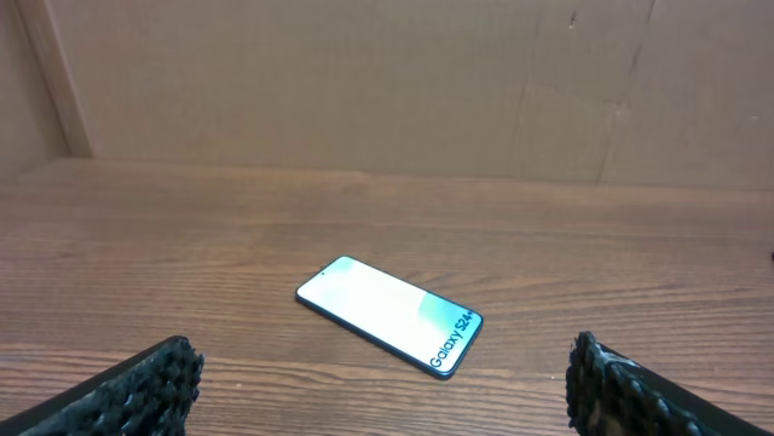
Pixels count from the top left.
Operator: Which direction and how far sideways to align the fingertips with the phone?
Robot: 2.3 centimetres right
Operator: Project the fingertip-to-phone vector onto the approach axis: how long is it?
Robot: 18.7 centimetres
